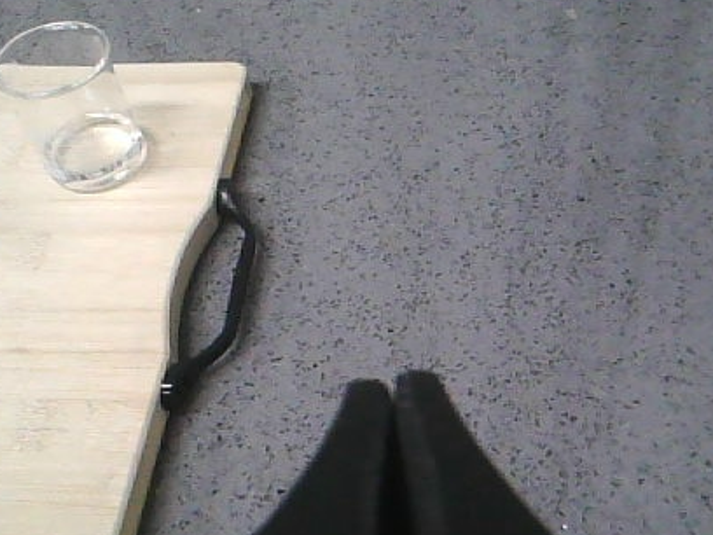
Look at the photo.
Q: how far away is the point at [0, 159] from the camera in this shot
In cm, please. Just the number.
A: 41.5
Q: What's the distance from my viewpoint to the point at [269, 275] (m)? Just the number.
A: 0.375
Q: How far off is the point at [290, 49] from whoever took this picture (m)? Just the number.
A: 0.476
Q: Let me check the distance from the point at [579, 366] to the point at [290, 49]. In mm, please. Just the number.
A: 249
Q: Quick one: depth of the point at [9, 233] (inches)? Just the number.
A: 15.1
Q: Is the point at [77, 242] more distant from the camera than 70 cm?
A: No
